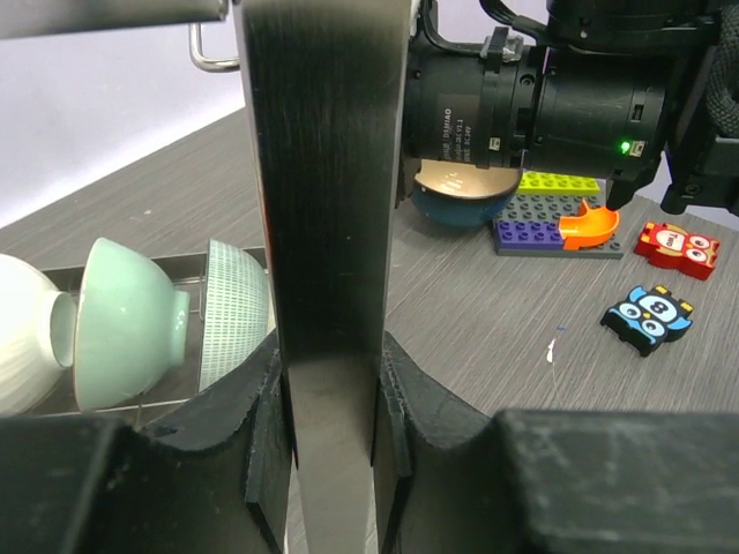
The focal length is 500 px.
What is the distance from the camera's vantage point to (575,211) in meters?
0.563

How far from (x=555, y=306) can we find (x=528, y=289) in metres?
0.030

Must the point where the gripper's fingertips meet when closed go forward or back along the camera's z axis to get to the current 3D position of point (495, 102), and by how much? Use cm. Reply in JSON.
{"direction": "forward", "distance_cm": 7.5}

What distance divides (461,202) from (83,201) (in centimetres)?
43.8

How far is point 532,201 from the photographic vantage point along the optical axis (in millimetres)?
574

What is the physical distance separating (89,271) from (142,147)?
16.74 inches

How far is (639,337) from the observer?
0.439 m

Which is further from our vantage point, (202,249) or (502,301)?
(202,249)

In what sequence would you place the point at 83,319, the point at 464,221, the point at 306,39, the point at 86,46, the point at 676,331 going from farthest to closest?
the point at 86,46 > the point at 464,221 > the point at 676,331 > the point at 83,319 > the point at 306,39

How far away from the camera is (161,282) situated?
0.335 metres

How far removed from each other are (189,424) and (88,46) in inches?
24.98

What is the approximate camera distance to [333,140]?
0.071 m

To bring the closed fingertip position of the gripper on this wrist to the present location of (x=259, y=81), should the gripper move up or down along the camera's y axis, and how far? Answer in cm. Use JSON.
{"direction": "up", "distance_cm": 4.4}

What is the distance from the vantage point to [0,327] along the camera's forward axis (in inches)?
11.08

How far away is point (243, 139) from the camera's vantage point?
2.232 ft

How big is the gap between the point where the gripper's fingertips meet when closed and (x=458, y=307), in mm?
339

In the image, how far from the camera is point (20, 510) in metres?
0.029

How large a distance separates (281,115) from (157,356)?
29.6 centimetres

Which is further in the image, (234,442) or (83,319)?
(83,319)

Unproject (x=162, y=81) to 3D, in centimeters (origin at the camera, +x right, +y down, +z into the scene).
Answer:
(-27.7, -26.1, 64.8)

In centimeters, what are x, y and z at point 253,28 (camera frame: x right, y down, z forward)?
(-1.4, -3.0, 5.9)

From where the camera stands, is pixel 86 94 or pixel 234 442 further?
pixel 86 94

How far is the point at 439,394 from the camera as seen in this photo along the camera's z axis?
94 mm

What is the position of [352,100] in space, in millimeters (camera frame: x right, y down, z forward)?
(-2, -24, 68)

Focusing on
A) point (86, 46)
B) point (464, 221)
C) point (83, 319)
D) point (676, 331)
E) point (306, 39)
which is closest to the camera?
point (306, 39)

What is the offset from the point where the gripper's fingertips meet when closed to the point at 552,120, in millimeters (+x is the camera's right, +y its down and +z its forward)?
(90, -86, 70)
